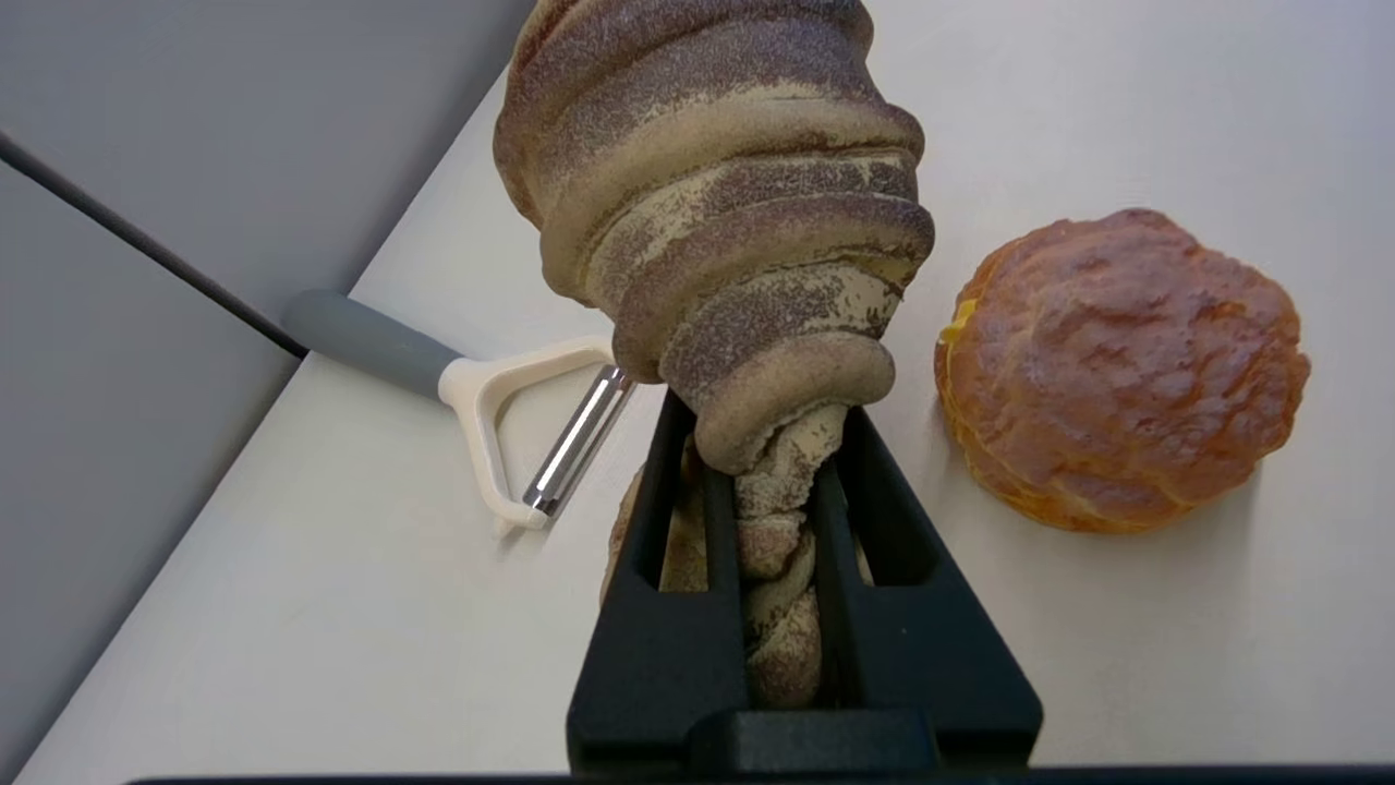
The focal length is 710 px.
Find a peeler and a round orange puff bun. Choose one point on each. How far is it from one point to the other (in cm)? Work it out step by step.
Peeler: at (331, 323), depth ≈ 26.7 cm
Round orange puff bun: at (1120, 366), depth ≈ 13.4 cm
Difference in the image plane ≈ 22.4 cm
Depth difference = 26.7 − 13.4 = 13.3 cm
Total distance = √(difference in the image plane² + depth difference²) = √(22.4² + 13.3²) = 26.1 cm
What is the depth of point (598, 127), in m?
0.09
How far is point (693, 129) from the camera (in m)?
0.08
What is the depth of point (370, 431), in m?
0.26
